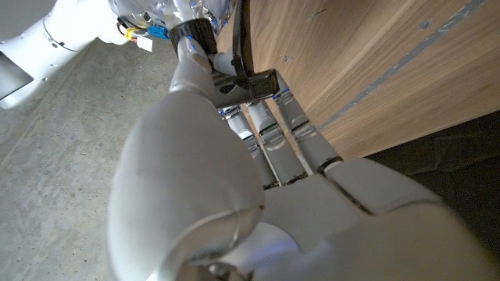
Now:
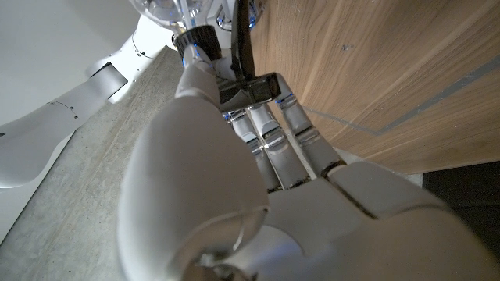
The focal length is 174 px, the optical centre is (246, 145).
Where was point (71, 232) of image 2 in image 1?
out of view
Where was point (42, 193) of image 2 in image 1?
out of view
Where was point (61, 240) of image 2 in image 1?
out of view
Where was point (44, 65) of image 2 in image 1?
out of view
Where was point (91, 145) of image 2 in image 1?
out of view
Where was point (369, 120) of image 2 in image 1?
hidden
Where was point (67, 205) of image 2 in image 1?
out of view
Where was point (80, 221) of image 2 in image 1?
out of view
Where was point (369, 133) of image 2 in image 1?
hidden
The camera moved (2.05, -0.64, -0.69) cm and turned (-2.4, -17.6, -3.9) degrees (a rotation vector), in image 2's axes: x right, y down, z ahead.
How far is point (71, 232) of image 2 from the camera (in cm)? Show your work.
In image 1: out of view, so can't triangulate
Depth by eye ≈ 85.7 cm
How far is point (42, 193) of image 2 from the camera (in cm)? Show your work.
In image 1: out of view, so can't triangulate
Depth by eye ≈ 89.8 cm
